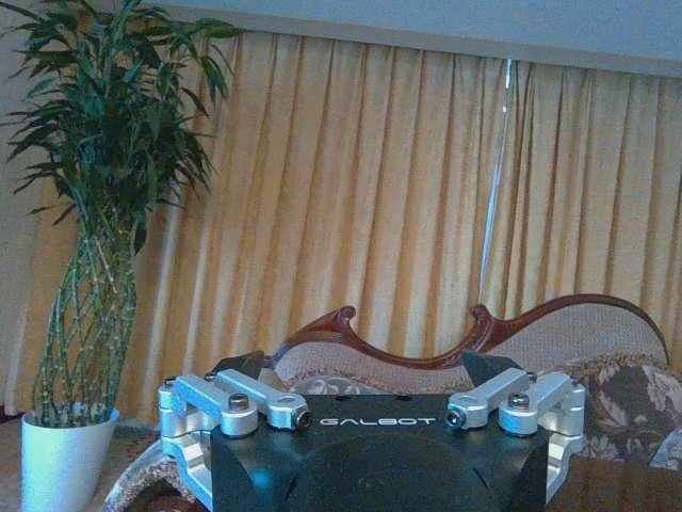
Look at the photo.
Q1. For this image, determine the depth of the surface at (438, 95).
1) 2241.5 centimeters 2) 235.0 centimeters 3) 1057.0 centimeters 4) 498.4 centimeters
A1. 2)

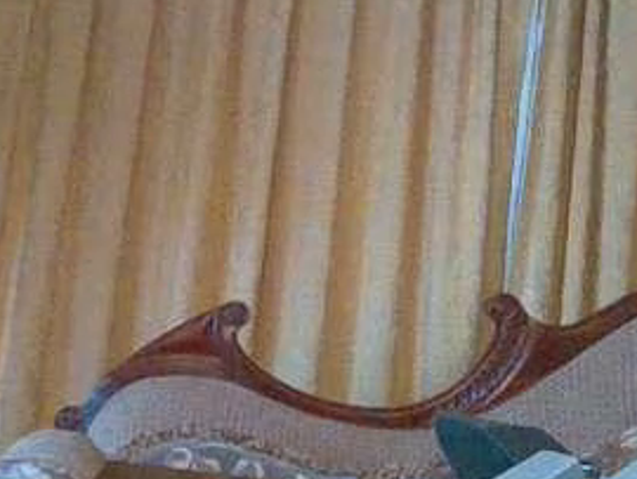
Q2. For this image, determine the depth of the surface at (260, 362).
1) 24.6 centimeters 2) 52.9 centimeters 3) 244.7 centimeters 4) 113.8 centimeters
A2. 3)

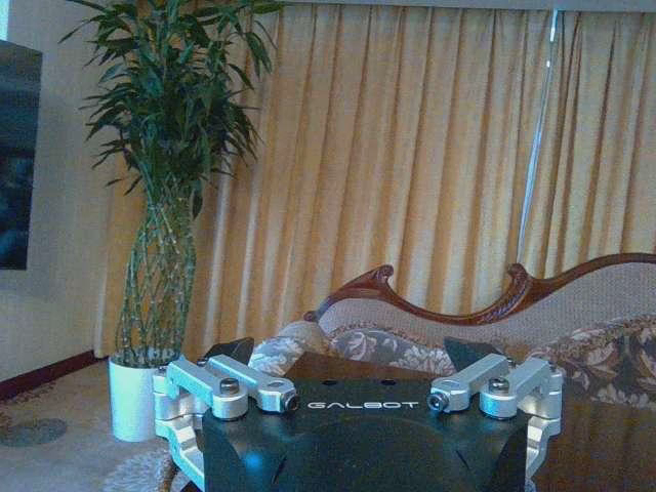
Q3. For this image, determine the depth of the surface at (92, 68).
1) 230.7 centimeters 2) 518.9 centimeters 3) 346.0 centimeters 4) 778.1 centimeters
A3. 1)

